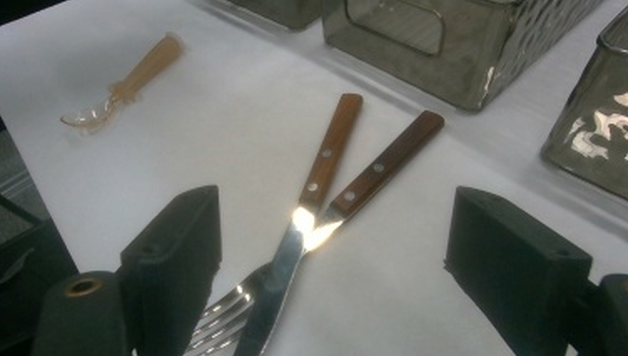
measured depth of the knife at (329,146):
9.1 inches.
the surface at (443,17) distance from viewpoint:
8.6 inches.
the surface at (216,306) z-depth:
7.2 inches.
farther one between the surface at (32,162) and the surface at (590,104):
The surface at (32,162).
3D distance between the surface at (216,306) and the knife at (329,146):
4.6 inches.
dist the surface at (374,335) to the surface at (443,17):
7.2 inches.
the surface at (620,251) camera depth:
7.2 inches.
